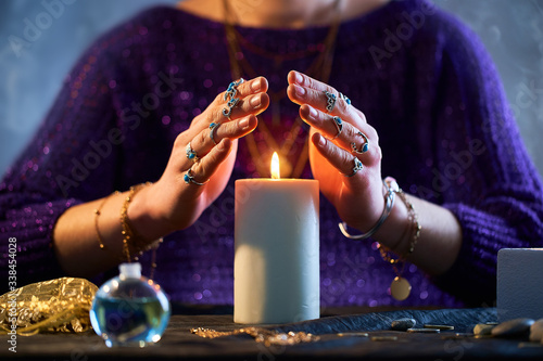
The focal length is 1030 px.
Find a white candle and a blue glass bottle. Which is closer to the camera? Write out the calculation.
White candle: pixel (277, 250), depth ≈ 83.9 cm
Blue glass bottle: pixel (130, 309), depth ≈ 69.7 cm
Comparison: 69.7 < 83.9
Closer: blue glass bottle
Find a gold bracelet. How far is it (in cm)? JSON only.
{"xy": [414, 235], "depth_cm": 102.0}
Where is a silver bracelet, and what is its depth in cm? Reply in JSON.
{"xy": [386, 210], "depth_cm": 96.7}
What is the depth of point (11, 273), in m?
1.161
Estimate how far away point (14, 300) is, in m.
0.804
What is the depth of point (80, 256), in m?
1.142
